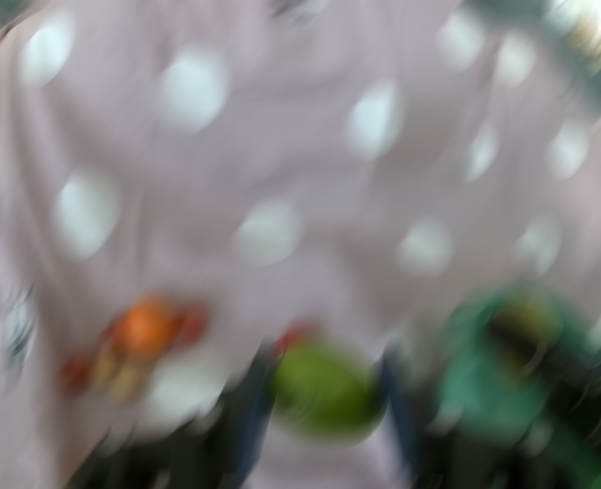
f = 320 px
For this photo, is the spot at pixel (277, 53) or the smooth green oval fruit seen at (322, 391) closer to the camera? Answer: Going with the smooth green oval fruit seen at (322, 391).
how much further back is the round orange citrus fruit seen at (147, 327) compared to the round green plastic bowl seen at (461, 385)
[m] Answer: That's about 0.052 m.
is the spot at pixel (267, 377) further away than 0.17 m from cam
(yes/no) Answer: No
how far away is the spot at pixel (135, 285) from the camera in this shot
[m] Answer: About 0.255 m from the camera.
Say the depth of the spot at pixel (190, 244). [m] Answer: I'd estimate 0.291 m.
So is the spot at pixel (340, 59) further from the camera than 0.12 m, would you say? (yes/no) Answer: Yes
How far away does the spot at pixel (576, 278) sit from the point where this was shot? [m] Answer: Roughly 0.341 m.
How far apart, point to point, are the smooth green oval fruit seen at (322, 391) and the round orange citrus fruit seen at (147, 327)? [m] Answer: My estimate is 0.181 m.
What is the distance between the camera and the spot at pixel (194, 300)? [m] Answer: That's 0.273 m.
